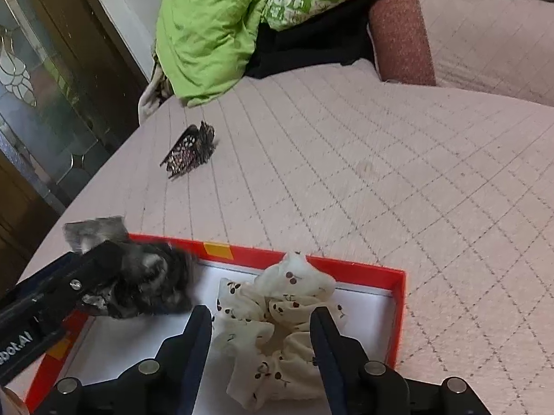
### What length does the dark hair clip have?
3.5 in

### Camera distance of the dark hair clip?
13.8 in

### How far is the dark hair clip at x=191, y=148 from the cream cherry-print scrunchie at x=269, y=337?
11.3 in

